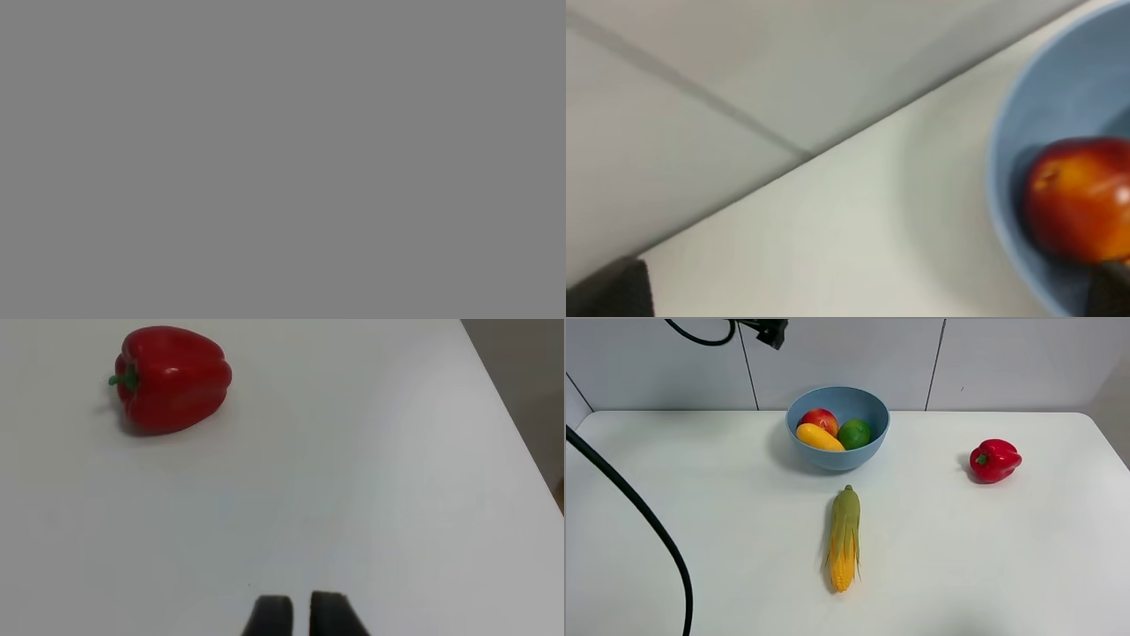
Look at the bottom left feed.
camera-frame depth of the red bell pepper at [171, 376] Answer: about 48.3 cm
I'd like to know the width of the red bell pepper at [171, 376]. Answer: about 9.0 cm
